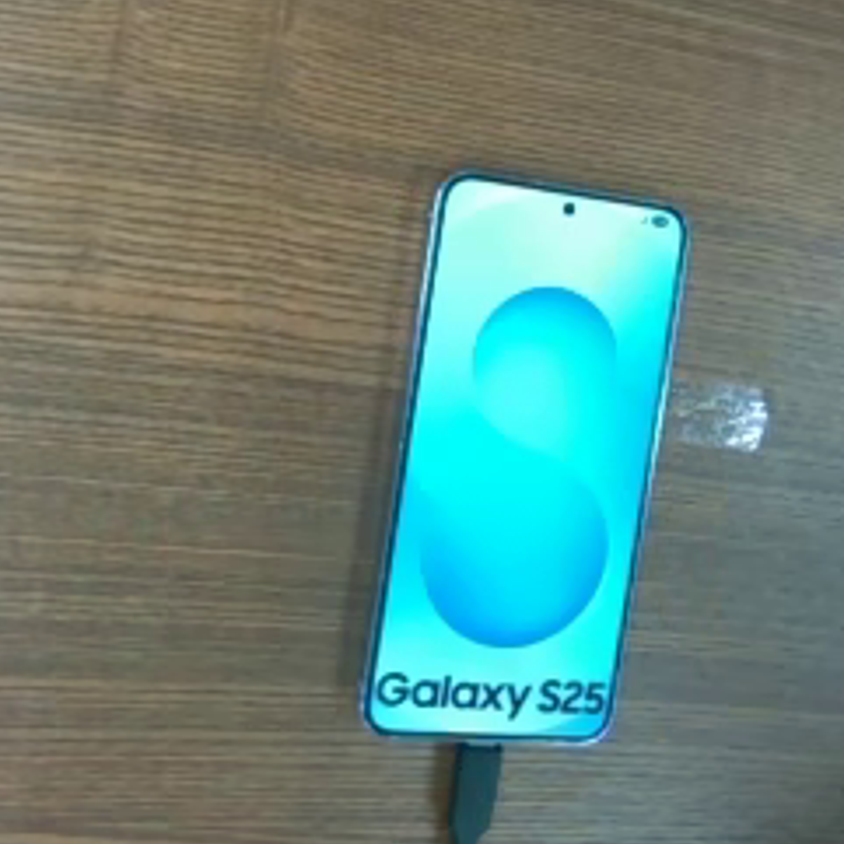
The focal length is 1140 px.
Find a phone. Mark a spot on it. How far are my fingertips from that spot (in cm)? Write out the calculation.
Where the fingertips would meet: at (382, 657), depth ≈ 9.5 cm
Phone: at (558, 264), depth ≈ 29.5 cm
Ahead = object depth − fingertip depth = 29.5 − 9.5 = 20.0 cm
Right of the fingertips ≈ 4.3 cm
Down from the fingertips ≈ -3.1 cm
Distance = √(ahead² + right² + down²) = √(20.0² + 4.3² + (-3.1)²) = 20.7 cm
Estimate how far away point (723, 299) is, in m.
0.317
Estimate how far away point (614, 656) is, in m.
0.305
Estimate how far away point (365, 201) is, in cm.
28.9
